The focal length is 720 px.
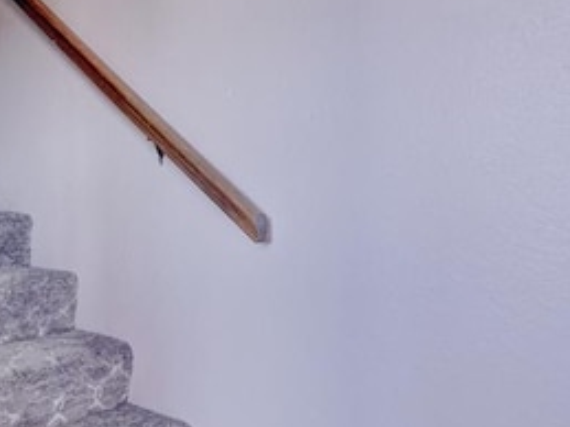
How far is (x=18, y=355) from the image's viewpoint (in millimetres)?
1869

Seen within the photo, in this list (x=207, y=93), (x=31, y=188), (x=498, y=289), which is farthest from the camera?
(x=31, y=188)

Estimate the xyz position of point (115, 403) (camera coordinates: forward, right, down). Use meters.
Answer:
(1.98, -0.48, 0.53)

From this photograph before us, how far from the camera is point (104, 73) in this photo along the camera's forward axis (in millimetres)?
1922

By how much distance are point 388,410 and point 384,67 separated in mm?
724

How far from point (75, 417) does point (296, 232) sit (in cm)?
79

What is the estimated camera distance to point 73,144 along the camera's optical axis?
7.05 feet

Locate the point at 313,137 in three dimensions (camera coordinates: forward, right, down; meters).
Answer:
(1.64, 0.06, -0.17)

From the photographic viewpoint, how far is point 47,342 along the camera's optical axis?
200cm

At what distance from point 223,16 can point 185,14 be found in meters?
0.13

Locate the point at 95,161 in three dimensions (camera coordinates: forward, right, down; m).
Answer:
(2.08, -0.56, -0.15)

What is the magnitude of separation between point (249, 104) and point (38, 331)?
938 millimetres

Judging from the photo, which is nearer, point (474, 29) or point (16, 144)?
point (474, 29)

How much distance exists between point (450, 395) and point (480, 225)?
1.13 ft

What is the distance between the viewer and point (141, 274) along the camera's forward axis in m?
1.97

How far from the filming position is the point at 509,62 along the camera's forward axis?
1392 mm

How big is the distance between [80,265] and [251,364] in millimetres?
703

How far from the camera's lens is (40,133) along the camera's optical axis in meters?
2.26

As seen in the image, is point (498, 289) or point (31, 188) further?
point (31, 188)

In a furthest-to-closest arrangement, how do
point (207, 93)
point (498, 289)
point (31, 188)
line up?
point (31, 188) > point (207, 93) > point (498, 289)

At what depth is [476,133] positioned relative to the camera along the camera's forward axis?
4.70 ft

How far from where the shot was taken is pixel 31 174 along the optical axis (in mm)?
2289
